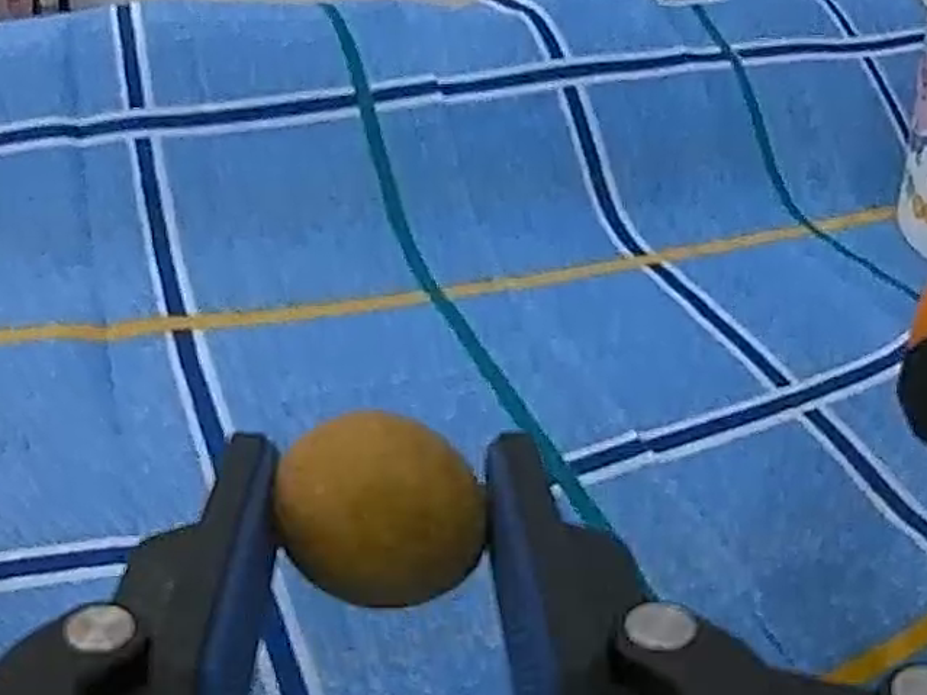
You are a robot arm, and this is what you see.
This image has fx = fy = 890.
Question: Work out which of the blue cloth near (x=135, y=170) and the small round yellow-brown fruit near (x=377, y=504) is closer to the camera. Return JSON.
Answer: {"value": "small round yellow-brown fruit"}

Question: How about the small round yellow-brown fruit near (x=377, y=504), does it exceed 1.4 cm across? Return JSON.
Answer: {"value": true}

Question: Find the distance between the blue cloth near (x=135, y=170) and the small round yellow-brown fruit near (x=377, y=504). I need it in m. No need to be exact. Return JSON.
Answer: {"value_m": 0.20}

